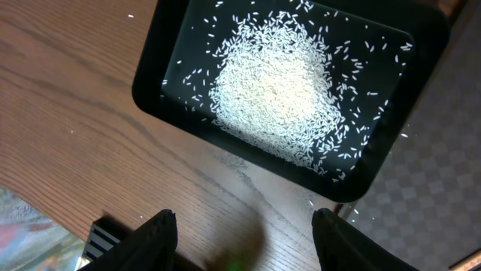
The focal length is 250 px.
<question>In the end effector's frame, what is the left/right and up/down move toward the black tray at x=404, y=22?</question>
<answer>Right by 15.3 centimeters; up by 6.8 centimeters.</answer>
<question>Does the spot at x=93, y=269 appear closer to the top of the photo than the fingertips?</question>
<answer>No.</answer>
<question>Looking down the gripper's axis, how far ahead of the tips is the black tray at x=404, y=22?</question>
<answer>18.1 centimeters.</answer>
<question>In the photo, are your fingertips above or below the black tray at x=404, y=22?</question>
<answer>Below.</answer>
